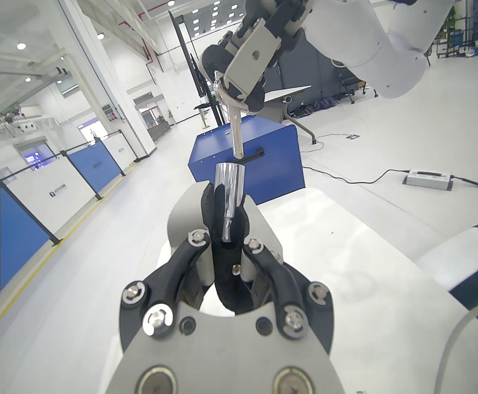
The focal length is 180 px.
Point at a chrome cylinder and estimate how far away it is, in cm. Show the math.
Pixel: (229, 174)
Endpoints: (225, 241), (230, 162)
Size in pixels = √((230 − 225)² + (241 − 162)²) = 79 px
Physical size ≈ 5.1 cm
Depth = focal length × physical size / size in pixels = 180 × 5.1 / 79 = 11.6 cm
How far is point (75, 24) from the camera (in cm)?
326.7
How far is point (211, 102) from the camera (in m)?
2.567
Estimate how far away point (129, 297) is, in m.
0.069
